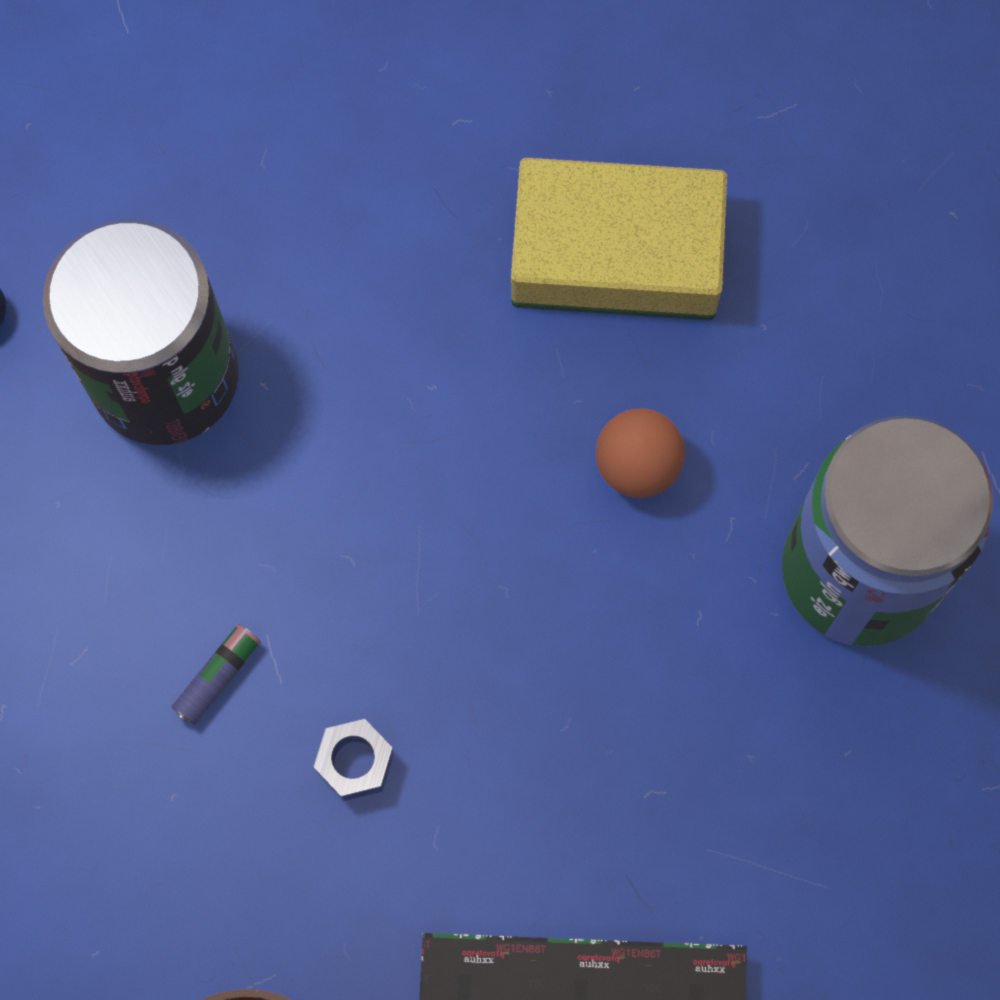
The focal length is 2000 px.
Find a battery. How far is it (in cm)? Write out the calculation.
Pixel: (216, 674)
Opposite edges: (180, 718), (250, 632)
Apparent size = √((250 − 180)² + (718 − 632)²) = 111 px
Real size ≈ 5.1 cm
Depth = focal length × real size / apparent size = 2000 × 5.1 / 111 = 91.9 cm
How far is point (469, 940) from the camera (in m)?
0.900
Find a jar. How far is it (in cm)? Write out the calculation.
Pixel: (887, 530)
Opposite edges: (813, 482), (958, 579)
Apparent size = √((958 − 813)² + (579 − 482)²) = 174 px
Real size ≈ 7.4 cm
Depth = focal length × real size / apparent size = 2000 × 7.4 / 174 = 85.1 cm
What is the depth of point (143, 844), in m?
0.927
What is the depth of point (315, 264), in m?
1.011
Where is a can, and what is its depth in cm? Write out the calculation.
Pixel: (142, 330)
Opposite edges: (75, 373), (212, 291)
Apparent size = √((212 − 75)² + (373 − 291)²) = 160 px
Real size ≈ 7.2 cm
Depth = focal length × real size / apparent size = 2000 × 7.2 / 160 = 90.0 cm
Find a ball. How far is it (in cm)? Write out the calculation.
Pixel: (640, 453)
Opposite edges: (596, 453), (684, 453)
Apparent size = 684 − 596 = 88 px
Real size ≈ 4.2 cm
Depth = focal length × real size / apparent size = 2000 × 4.2 / 88 = 95.5 cm
